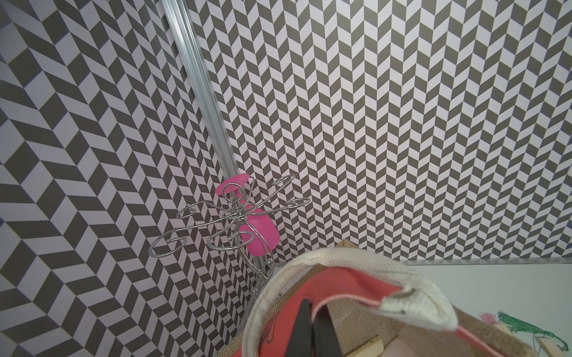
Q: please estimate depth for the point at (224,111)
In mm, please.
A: 457 millimeters
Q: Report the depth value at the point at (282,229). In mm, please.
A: 616 millimeters
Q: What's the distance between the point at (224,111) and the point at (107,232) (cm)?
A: 30.5 centimeters
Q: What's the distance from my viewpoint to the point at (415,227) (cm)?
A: 54.7 centimeters
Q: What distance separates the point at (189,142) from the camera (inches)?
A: 16.3 inches
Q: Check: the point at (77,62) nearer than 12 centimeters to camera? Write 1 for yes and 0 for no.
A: 0
